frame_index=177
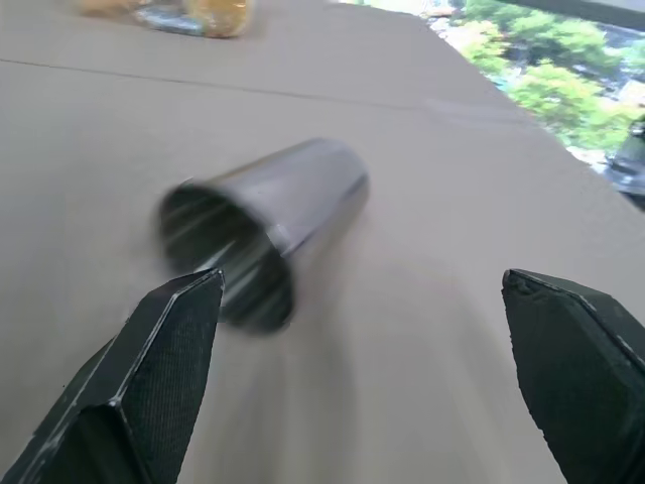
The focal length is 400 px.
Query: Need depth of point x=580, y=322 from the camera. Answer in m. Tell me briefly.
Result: Close to 0.070 m.
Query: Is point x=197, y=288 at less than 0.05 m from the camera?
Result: No.
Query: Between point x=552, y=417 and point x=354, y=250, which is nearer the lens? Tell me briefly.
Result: I'd say point x=552, y=417.
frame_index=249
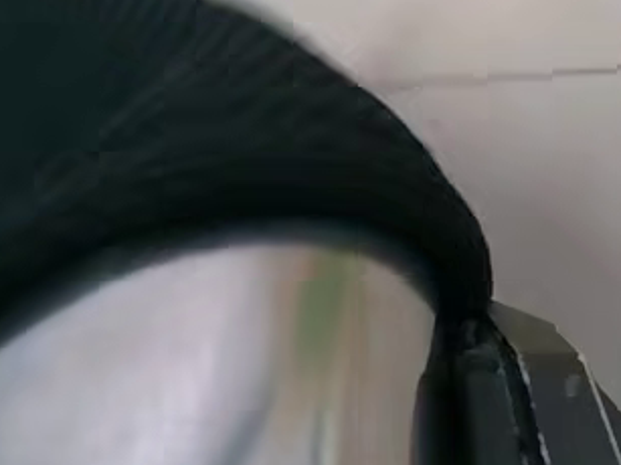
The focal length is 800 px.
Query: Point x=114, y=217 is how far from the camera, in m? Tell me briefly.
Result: It's 0.072 m away.
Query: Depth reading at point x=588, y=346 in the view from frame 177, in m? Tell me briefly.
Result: Somewhere near 0.068 m.
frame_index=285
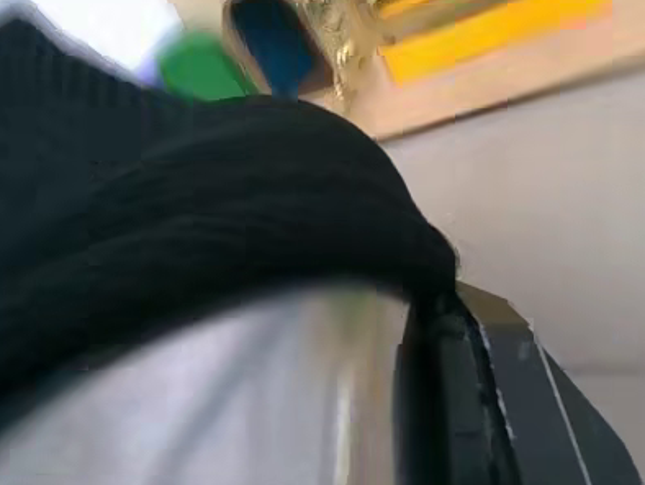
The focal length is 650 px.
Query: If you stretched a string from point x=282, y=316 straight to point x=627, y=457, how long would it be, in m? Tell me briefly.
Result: That's roughly 0.037 m.
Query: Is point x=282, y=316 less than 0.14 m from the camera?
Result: Yes.
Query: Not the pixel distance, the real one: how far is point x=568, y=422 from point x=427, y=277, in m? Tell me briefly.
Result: roughly 0.028 m
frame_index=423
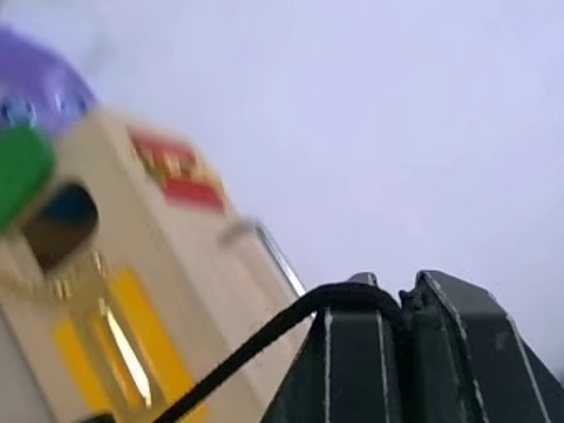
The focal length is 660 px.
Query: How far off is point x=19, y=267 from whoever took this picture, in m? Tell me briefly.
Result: I'd estimate 0.395 m.
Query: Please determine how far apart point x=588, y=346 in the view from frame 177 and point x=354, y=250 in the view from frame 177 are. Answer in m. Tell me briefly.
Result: It's about 0.130 m.
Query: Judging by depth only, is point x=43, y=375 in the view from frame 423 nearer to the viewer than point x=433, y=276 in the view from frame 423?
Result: No.
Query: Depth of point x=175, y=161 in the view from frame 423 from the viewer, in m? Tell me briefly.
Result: Depth: 0.432 m.
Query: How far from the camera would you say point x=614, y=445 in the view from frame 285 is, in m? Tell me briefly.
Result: Its depth is about 0.063 m.
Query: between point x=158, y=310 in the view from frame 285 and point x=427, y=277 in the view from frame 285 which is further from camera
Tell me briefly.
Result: That would be point x=427, y=277 in the view from frame 285.
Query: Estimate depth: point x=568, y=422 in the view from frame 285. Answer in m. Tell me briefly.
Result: It's 0.064 m away.
